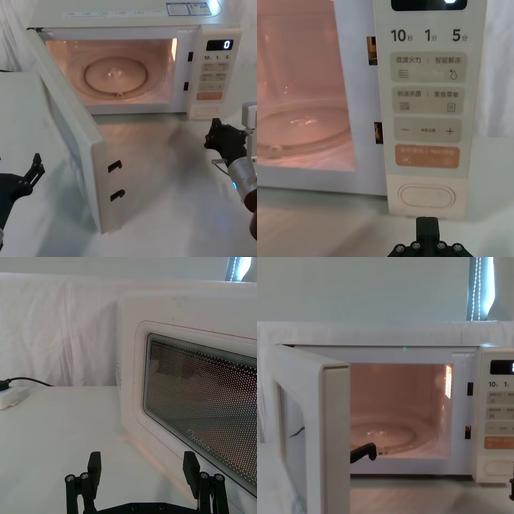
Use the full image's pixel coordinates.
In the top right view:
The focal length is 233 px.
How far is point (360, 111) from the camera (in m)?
0.204
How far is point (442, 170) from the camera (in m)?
0.218
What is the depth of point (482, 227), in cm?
25.4
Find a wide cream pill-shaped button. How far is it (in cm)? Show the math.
Location: (426, 196)
Edge pixels: (398, 195), (454, 197)
Apparent size = √((454 - 398)² + (197 - 195)²) = 56 px
True size ≈ 5.7 cm
Distance from the camera = focal length × true size / apparent size = 233 × 5.7 / 56 = 23.7 cm
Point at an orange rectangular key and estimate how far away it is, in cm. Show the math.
Location: (426, 157)
Edge pixels: (395, 155), (459, 157)
Apparent size = √((459 - 395)² + (157 - 155)²) = 64 px
True size ≈ 5.9 cm
Distance from the camera = focal length × true size / apparent size = 233 × 5.9 / 64 = 21.5 cm
